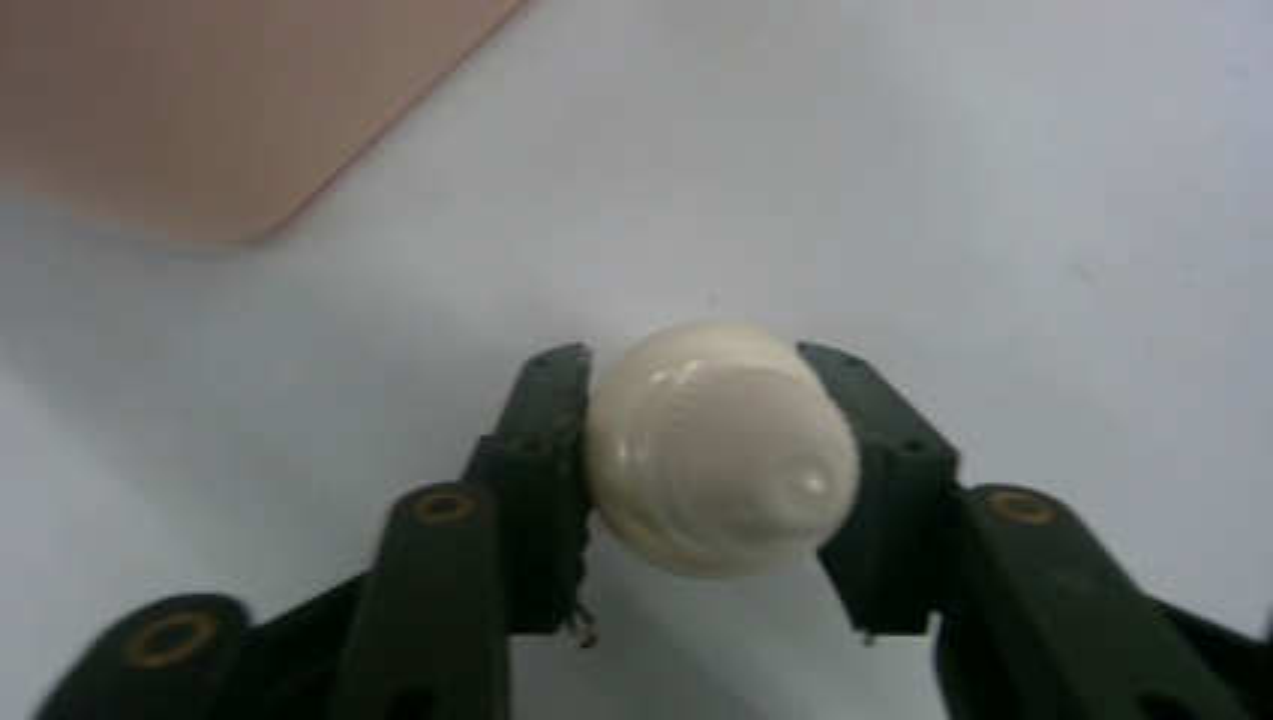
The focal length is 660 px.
From the image, the width of the small cream-white rounded plastic bottle seen at <722, 448> is estimated at 32 millimetres.
